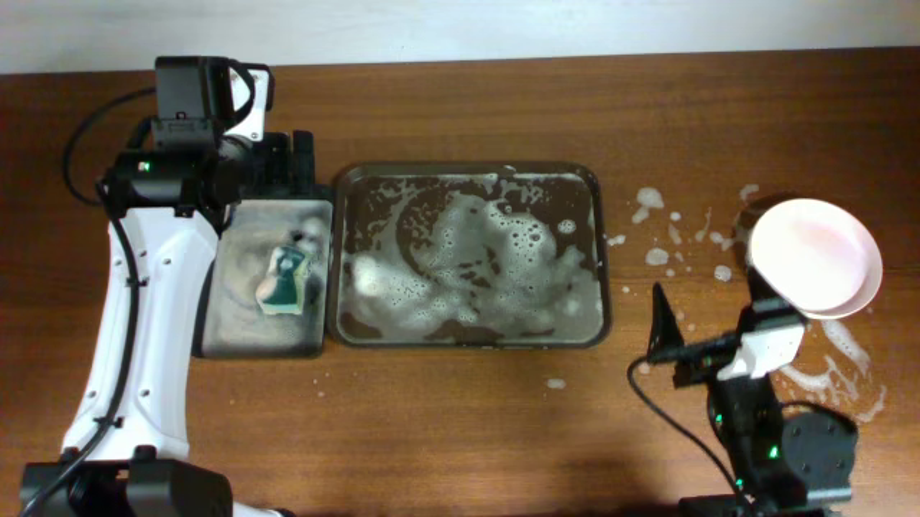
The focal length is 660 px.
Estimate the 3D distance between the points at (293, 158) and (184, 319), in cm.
26.5
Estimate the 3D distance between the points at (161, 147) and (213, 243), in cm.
10.3
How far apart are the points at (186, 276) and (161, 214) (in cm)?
4.9
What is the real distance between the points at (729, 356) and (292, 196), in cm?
46.3
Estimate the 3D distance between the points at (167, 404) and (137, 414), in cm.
2.2
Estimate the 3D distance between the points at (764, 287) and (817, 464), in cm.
19.5
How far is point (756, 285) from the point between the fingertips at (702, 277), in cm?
5.2
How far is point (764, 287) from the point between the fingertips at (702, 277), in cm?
5.8
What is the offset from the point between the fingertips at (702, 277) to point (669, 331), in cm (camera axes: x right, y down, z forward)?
-5.0, 4.8, -5.1
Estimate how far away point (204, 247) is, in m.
0.497
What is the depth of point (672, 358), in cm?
62.1
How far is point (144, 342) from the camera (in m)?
0.437
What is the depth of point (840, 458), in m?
0.499
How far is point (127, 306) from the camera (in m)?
0.447
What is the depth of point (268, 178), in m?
0.673
